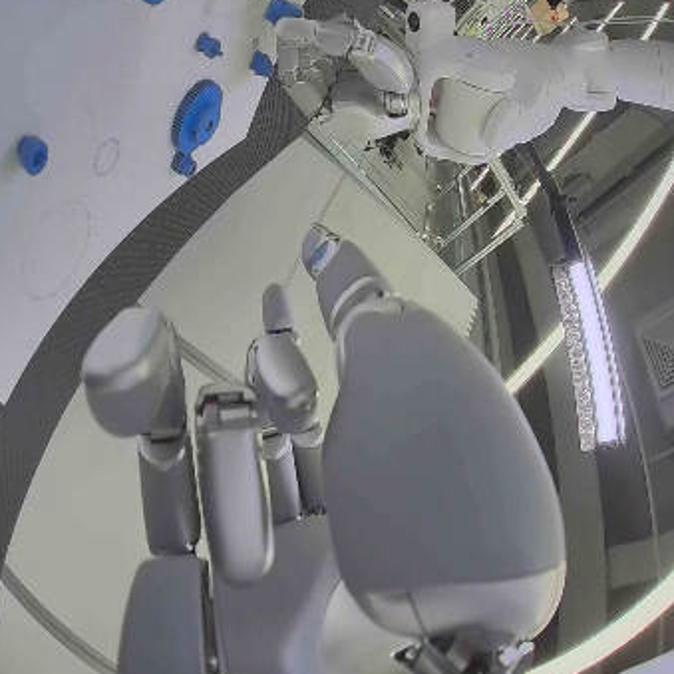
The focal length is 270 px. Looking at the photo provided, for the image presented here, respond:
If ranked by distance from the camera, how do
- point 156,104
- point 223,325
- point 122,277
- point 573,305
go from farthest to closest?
point 223,325
point 573,305
point 122,277
point 156,104

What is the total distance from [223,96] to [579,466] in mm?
2626

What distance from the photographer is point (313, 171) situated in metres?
1.301

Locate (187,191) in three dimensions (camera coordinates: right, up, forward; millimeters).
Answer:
(-211, 165, 331)

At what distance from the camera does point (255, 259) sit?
3.849 ft

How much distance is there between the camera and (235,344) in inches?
43.86

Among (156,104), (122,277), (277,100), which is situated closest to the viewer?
(156,104)

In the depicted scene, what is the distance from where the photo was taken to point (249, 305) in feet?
3.799

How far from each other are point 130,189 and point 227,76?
0.449 feet

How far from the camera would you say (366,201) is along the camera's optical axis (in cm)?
134.6

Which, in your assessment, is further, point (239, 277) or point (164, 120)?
point (239, 277)

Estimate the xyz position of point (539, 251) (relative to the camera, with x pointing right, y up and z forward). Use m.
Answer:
(2.274, 0.804, 2.478)

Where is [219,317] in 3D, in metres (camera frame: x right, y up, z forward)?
(-0.494, 0.070, 1.081)

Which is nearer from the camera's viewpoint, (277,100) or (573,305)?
(277,100)

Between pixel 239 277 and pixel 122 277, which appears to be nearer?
pixel 122 277

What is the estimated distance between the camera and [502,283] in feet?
9.362

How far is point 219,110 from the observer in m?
0.223

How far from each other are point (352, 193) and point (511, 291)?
236.5 centimetres

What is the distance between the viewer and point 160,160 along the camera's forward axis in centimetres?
20.8

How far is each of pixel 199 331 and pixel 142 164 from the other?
0.940 meters

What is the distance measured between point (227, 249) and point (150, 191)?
0.934 m

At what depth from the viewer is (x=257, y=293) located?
1178mm

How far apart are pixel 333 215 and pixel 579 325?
1145mm
